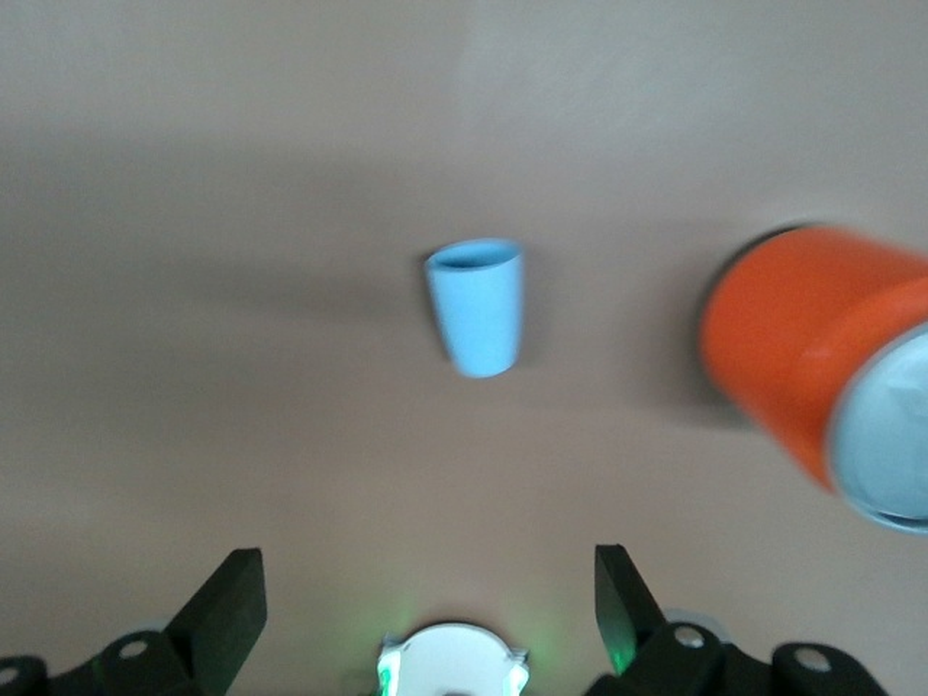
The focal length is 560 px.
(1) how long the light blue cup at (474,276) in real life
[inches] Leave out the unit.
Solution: 4.8
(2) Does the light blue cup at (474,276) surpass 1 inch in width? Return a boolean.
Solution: True
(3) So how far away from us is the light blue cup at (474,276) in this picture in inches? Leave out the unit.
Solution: 17.8
